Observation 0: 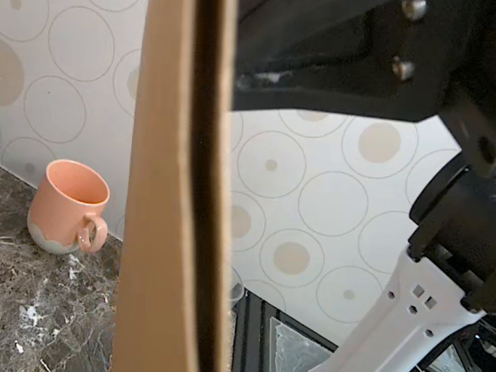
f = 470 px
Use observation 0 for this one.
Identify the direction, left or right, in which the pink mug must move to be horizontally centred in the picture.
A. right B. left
A
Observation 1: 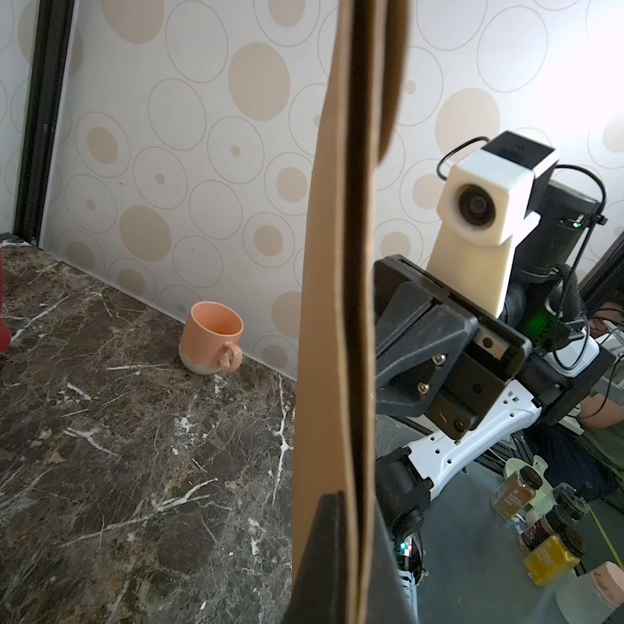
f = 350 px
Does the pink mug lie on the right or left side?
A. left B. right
A
